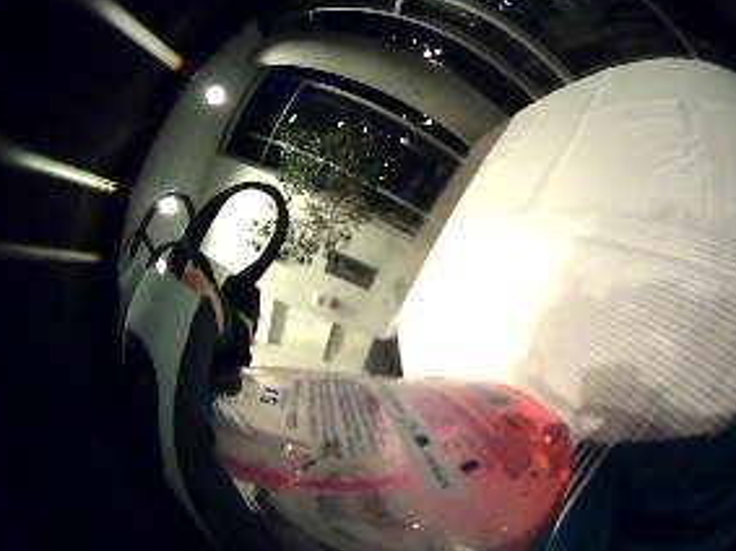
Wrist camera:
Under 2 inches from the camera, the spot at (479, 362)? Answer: No.
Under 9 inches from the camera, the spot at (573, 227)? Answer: Yes.
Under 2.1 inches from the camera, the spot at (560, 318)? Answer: No.
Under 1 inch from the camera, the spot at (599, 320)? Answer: No.
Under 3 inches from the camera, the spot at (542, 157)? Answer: No.
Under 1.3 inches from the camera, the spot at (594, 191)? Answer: No.
